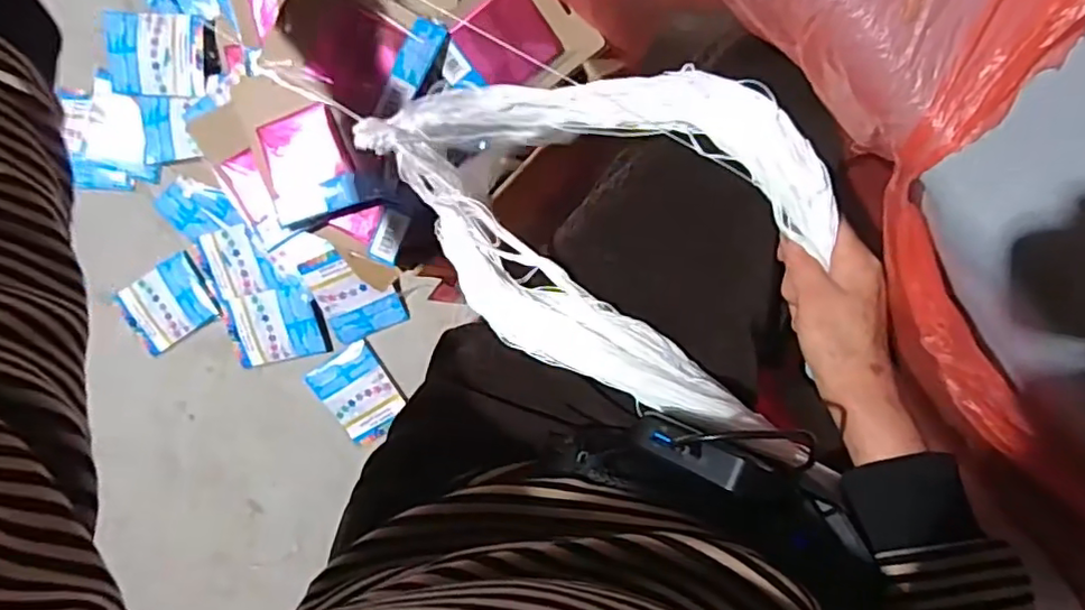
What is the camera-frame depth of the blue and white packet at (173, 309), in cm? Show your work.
Edge pixels: (129, 326), (203, 280)
True span across the view ~ 14.0 cm
Apparent span = sqrt((203 - 129)**2 + (326 - 280)**2) = 87 px
Focal length ~ 650 px
Distance = focal length * true span / apparent span = 650 * 14.0 / 87 = 104.6 cm
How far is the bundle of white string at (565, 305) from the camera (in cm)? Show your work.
Edge pixels: (354, 144), (812, 144)
True span across the view ~ 31.4 cm
Apparent span = 812 - 354 = 458 px
Distance = focal length * true span / apparent span = 650 * 31.4 / 458 = 44.6 cm
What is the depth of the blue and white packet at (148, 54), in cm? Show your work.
Edge pixels: (105, 54), (203, 54)
True span across the view ~ 14.4 cm
Apparent span = 203 - 105 = 98 px
Distance = focal length * true span / apparent span = 650 * 14.4 / 98 = 95.5 cm
